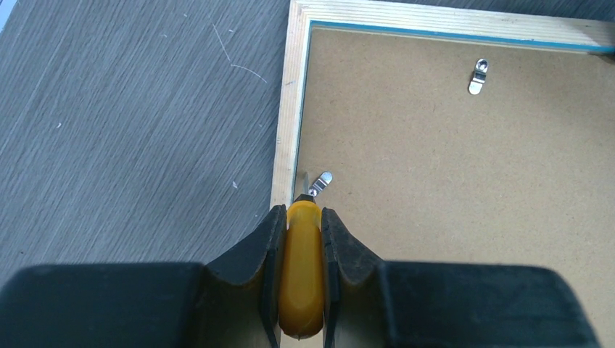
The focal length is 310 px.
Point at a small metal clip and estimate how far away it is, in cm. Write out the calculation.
Position in the image: (479, 77)
Opposite edges: (473, 94), (484, 59)
Size in the image = √((484 - 473)² + (94 - 59)²) = 37 px
True size ≈ 2.4 cm
Depth = focal length · true size / size in the image = 310 · 2.4 / 37 = 20.1 cm
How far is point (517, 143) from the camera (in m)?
0.211
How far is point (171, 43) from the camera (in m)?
0.226
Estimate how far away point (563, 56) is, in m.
0.204
